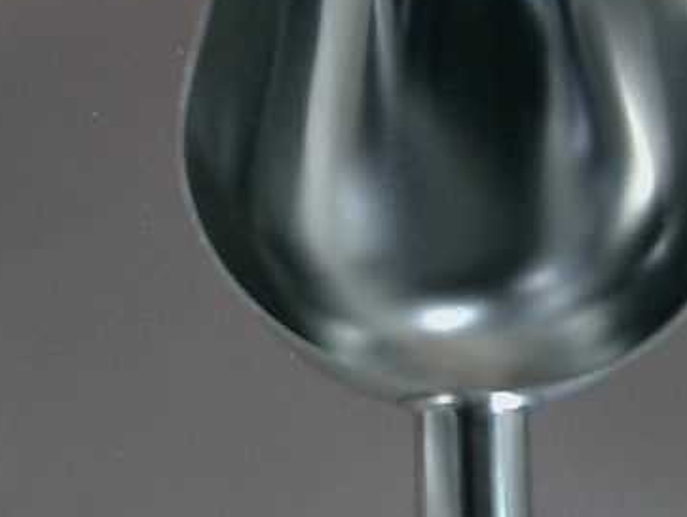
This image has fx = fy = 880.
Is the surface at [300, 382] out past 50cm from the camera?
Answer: No.
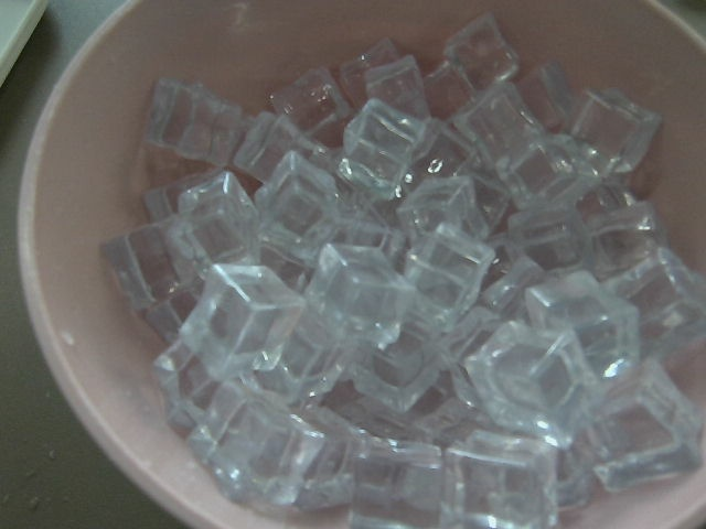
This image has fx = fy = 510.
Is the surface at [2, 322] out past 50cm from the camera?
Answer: No.
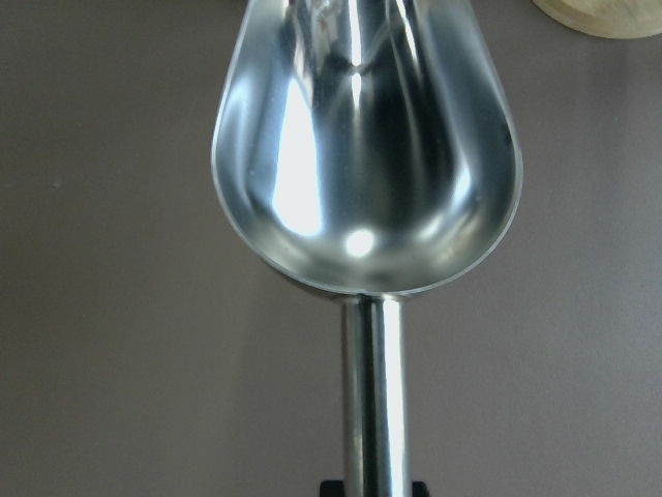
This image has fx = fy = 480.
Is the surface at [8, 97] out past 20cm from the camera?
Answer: Yes.
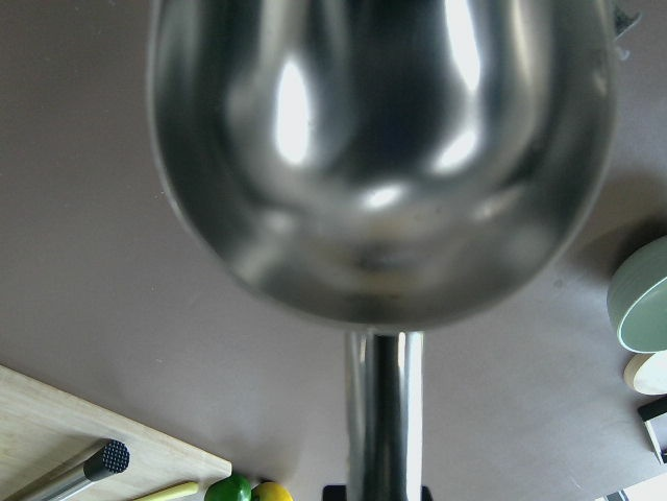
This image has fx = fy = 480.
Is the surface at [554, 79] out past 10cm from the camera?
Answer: Yes.
